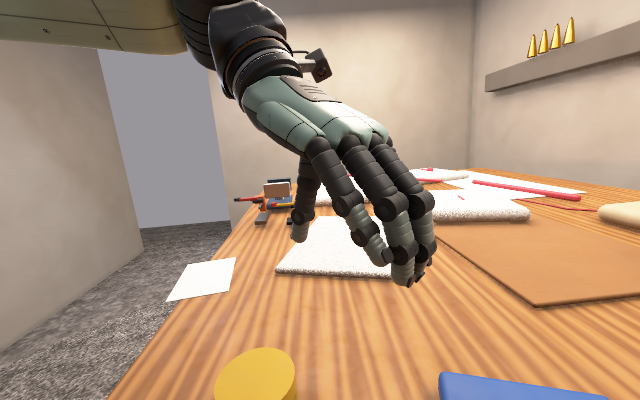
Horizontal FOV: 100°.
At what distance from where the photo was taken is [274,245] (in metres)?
0.91

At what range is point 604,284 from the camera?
53.9cm

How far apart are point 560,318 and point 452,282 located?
18.5 cm

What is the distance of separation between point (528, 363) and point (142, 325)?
82.20 inches

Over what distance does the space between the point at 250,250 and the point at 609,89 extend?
217.0cm

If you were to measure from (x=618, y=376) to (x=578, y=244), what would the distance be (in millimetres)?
480

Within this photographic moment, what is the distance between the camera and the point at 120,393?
391mm

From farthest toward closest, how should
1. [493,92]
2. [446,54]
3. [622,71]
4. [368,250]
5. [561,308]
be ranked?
[446,54] > [493,92] > [622,71] > [561,308] > [368,250]

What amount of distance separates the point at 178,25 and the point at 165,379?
474 mm

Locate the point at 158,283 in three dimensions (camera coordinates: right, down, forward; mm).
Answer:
(-1385, 716, 2302)

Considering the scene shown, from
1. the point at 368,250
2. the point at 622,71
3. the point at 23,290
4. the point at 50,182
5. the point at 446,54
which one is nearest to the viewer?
the point at 368,250

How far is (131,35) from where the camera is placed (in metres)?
0.23

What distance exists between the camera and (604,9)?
1.54 meters

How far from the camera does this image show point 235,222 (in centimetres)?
287.3

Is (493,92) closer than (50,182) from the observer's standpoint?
No

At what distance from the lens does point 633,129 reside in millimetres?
1457

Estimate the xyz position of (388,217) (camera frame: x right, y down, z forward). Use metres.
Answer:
(0.039, 0.010, 0.152)

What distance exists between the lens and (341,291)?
607 mm

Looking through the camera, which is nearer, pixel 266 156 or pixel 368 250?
pixel 368 250

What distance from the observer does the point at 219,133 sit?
8.753ft

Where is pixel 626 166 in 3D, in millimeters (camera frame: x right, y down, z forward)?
(1716, -188, 1503)

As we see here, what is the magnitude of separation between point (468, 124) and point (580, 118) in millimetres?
1142
